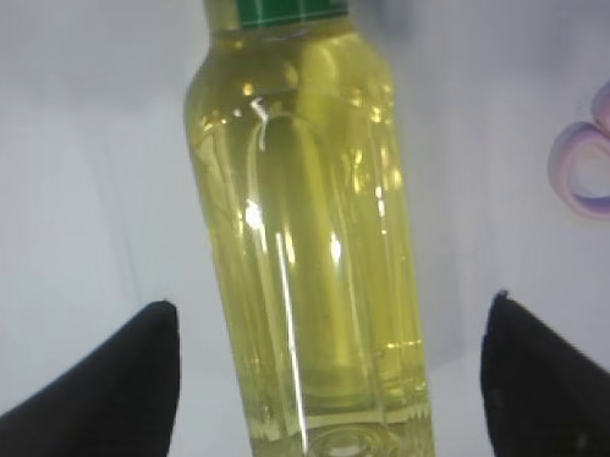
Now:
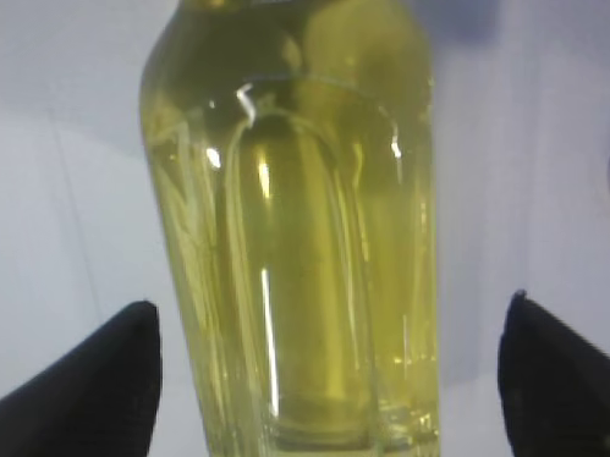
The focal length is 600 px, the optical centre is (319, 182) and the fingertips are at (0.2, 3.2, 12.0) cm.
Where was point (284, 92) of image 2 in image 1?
[287, 99]
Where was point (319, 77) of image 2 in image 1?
[312, 88]
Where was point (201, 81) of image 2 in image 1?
[227, 97]
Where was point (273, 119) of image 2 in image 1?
[280, 119]
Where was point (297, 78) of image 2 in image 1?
[296, 90]
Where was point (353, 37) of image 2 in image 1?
[333, 64]
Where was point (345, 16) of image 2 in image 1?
[327, 49]
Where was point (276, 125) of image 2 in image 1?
[283, 124]
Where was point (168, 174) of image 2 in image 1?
[208, 165]
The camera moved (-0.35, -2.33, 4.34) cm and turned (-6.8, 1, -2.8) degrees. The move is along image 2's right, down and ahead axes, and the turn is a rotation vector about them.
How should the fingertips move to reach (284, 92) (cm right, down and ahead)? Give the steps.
Same point in image 1: (287, 99)
Lens distortion: small
Corrected for the turn = (287, 99) rotated by (6.8, -1, 2.8) degrees = (282, 23)
Disparity in y = 23 - 92 = -69 px
Pixels from centre = 23 - 182 = -159 px
Depth = (focal length * move down - pixels from centre * move ahead) / disparity = (600 * (-2.33) - (-159) * 4.34) / (-69) = (-1398 - (-690.06)) / (-69) = -707.94 / (-69) = 10.3 cm
Right of the camera = (x - centre x) * depth / focal length = (284 - 319) * 10.3 / 600 = -0.6 cm
Down from the camera = (y - centre y) * depth / focal length = (92 - 182) * 10.3 / 600 = -1.5 cm
From the fingertips = (right, down, depth) - fingertips = (-0.6, -1.5, 10.3) - (0.2, 3.2, 12.0) = (-0.8, -4.7, -1.7) cm
Would closing now pinch that exact spot? no
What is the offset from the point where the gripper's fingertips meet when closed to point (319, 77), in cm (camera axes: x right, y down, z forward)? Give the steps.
Same point in image 1: (312, 88)
Lens distortion: small
Corrected for the turn = (312, 88) rotated by (6.8, -1, 2.8) degrees = (308, 13)
Disparity in y = 13 - 77 = -64 px
Pixels from centre = 13 - 182 = -169 px
Depth = (focal length * move down - pixels from centre * move ahead) / disparity = (600 * (-2.33) - (-169) * 4.34) / (-64) = (-1398 - (-733.46)) / (-64) = -664.54 / (-64) = 10.4 cm
Right of the camera = (x - centre x) * depth / focal length = (319 - 319) * 10.4 / 600 = 0.0 cm
Down from the camera = (y - centre y) * depth / focal length = (77 - 182) * 10.4 / 600 = -1.8 cm
From the fingertips = (right, down, depth) - fingertips = (0.0, -1.8, 10.4) - (0.2, 3.2, 12.0) = (-0.2, -5.0, -1.6) cm
Would closing now pinch that exact spot? no
